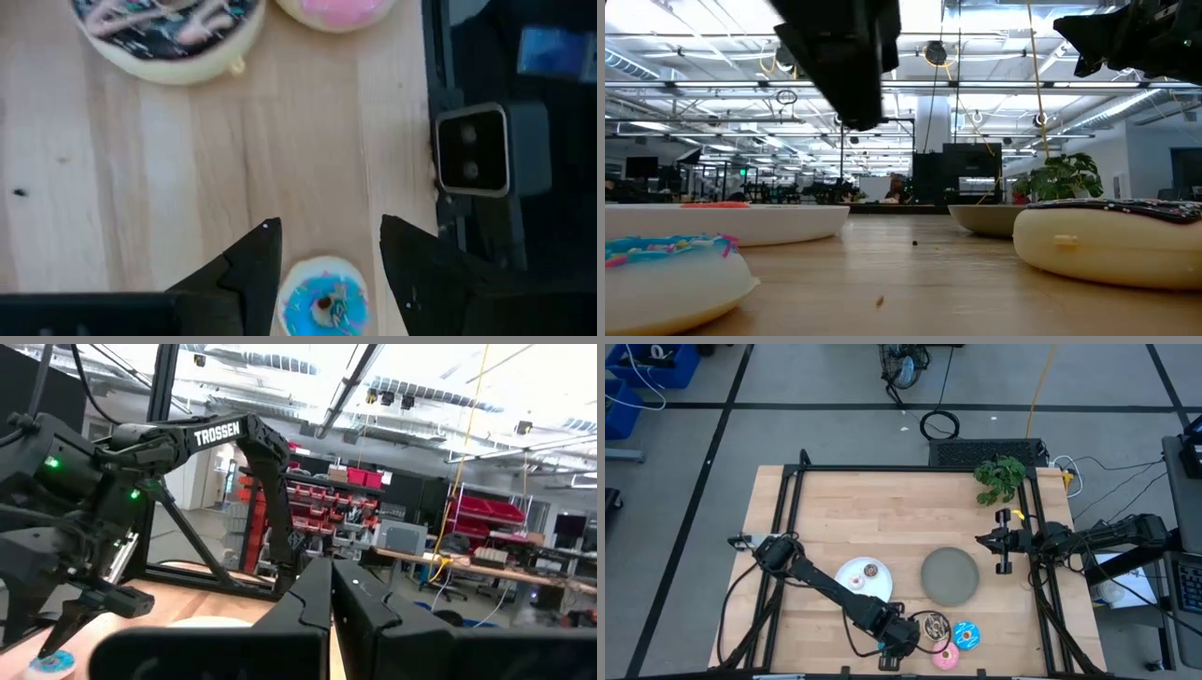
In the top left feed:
How far ahead of the fingertips is the small blue donut seen at x=324, y=302, measured along the gripper's pointing direction? Roughly is fine. Reply in plain English.
26mm more.
Tell me how far the end effector's fingertips are from the dark sprinkled chocolate donut seen at x=168, y=33. Roughly is fine. Reply in plain English.
It's 100mm.
Should the arm shift up or down, in the image from its camera, to be aimed at the small blue donut seen at x=324, y=302? Reply in plain English.
Down.
